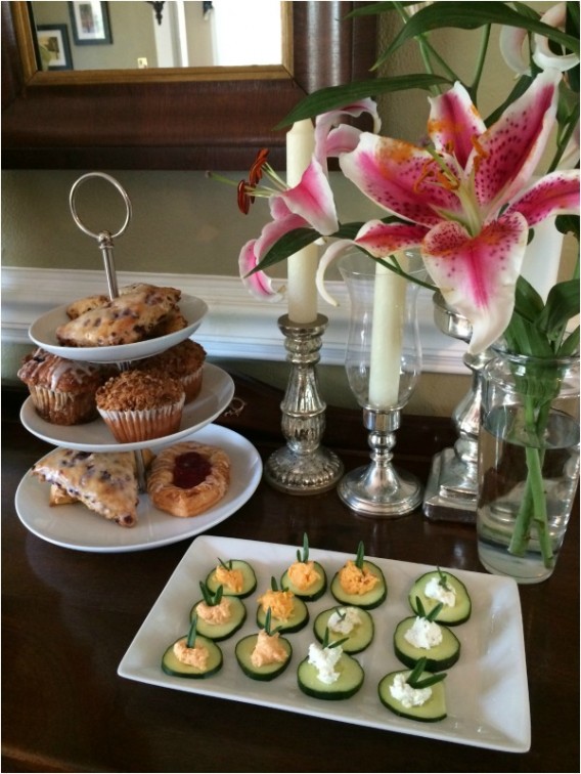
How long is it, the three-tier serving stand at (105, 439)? 382 millimetres
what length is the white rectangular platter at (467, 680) 326 millimetres
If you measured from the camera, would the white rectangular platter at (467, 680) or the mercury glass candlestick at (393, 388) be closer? The white rectangular platter
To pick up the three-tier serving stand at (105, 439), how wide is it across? 228 millimetres
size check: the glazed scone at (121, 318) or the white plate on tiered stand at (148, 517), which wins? The white plate on tiered stand
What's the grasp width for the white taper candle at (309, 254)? 30 millimetres
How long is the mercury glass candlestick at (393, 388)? 266 millimetres
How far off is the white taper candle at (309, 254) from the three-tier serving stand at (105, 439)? 282 millimetres
